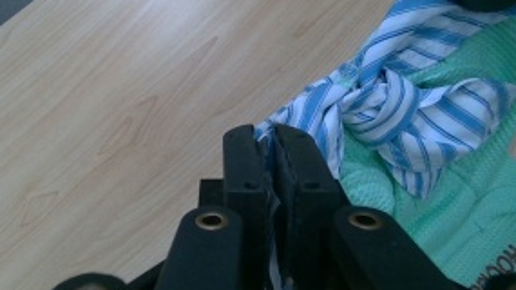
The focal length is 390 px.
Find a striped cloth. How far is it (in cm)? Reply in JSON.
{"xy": [424, 125], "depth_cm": 11.9}
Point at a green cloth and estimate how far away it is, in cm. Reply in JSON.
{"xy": [498, 222], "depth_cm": 20.7}
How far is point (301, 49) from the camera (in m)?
0.304
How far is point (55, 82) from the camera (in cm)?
32.4
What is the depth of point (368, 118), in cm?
10.9
